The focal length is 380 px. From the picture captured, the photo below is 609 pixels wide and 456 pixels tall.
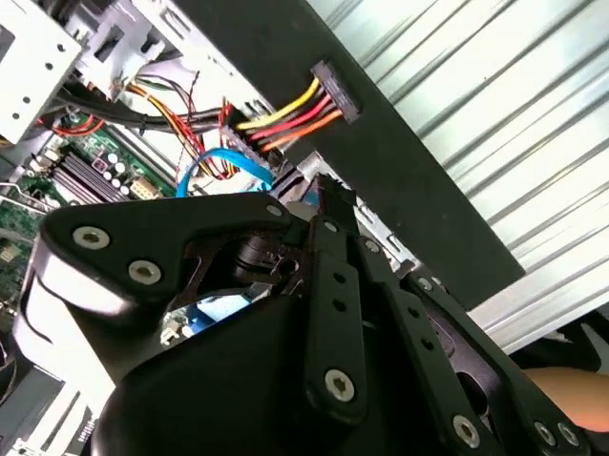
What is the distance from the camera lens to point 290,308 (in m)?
0.086

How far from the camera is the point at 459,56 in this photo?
303 millimetres

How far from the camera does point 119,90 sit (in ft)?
0.850

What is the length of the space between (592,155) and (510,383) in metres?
0.342

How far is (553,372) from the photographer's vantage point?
503 mm

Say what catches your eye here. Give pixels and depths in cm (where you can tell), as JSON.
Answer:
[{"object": "power plug", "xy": [333, 94], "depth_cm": 13.9}, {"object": "blue data cable", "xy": [249, 166]}]

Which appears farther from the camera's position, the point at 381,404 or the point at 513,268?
the point at 513,268

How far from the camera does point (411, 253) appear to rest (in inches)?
7.58

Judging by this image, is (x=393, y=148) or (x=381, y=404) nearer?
(x=381, y=404)

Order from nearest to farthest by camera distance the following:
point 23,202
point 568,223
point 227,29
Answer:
point 227,29
point 23,202
point 568,223

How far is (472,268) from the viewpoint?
19.1 centimetres

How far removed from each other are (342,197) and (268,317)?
0.081 metres

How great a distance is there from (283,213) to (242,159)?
0.388ft

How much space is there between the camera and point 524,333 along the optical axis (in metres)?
0.440

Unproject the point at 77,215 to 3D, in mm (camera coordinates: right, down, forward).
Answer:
(-45, -3, 74)

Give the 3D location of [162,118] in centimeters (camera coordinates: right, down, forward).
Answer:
(-10.4, -8.0, 27.4)

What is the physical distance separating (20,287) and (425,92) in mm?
449

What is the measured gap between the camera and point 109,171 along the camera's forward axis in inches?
13.03
